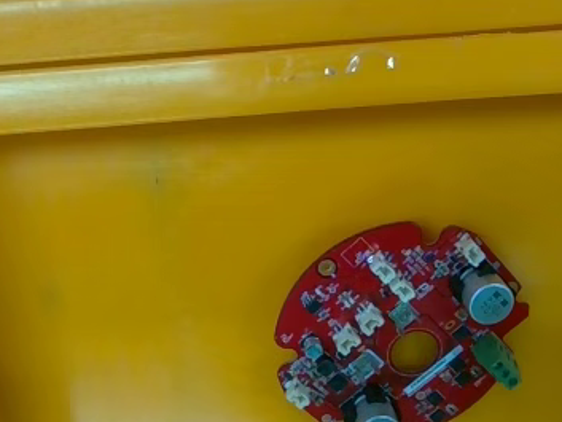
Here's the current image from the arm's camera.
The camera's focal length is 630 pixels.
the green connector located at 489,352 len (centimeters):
2.2
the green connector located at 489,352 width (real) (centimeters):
1.1
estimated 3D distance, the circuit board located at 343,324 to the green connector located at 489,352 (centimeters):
5.6
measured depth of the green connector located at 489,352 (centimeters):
23.1
